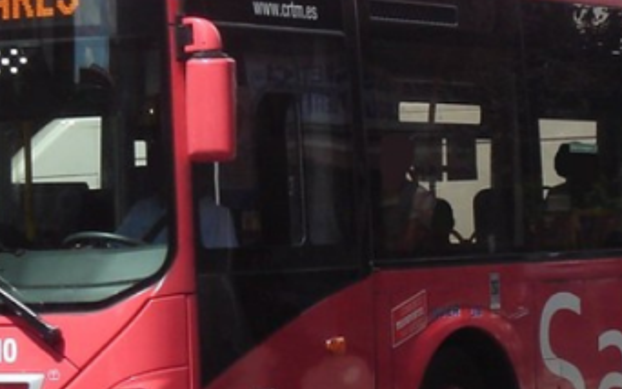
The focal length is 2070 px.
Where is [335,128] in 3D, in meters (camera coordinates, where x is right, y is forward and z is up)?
(0.11, 9.55, 0.31)

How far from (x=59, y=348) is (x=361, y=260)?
5.66 ft

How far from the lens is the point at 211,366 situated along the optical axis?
8.58m

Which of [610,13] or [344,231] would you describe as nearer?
[344,231]

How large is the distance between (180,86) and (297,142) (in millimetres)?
927

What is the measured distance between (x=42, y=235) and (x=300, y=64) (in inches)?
59.1

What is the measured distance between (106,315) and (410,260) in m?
2.03

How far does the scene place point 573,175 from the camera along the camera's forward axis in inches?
444

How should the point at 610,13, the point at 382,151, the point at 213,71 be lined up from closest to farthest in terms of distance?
the point at 213,71, the point at 382,151, the point at 610,13

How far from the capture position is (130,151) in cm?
854

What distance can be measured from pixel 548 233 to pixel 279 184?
239 cm

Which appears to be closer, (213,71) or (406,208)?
(213,71)

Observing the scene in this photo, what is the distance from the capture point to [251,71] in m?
9.05

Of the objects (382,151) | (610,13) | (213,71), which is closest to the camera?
(213,71)

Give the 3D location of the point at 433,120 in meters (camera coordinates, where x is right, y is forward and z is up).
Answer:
(0.61, 10.30, 0.37)

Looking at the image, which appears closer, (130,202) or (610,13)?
(130,202)

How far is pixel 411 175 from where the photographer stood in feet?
33.0

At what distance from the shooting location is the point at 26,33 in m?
8.64

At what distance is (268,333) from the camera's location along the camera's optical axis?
29.3 feet

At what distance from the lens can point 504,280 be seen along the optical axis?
10.6m

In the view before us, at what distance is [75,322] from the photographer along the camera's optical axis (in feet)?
27.7

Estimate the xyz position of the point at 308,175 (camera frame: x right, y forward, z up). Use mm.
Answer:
(-12, 9298, 86)

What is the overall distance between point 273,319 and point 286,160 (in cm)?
72
